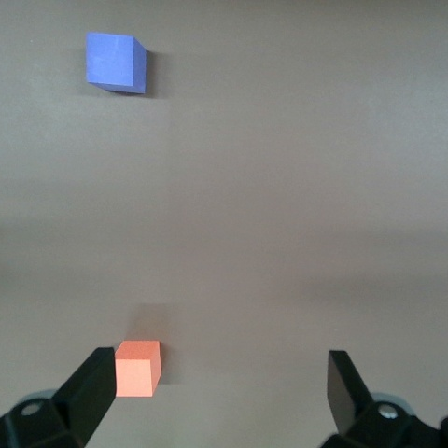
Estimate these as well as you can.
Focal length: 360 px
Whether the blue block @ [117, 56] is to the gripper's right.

no

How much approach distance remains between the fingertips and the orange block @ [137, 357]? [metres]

0.369

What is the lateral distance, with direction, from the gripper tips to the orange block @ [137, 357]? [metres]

left: 0.156

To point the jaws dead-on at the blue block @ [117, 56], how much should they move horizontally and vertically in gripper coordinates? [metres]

left: 0.152; up: 0.238

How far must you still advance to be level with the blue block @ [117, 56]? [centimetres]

32.0

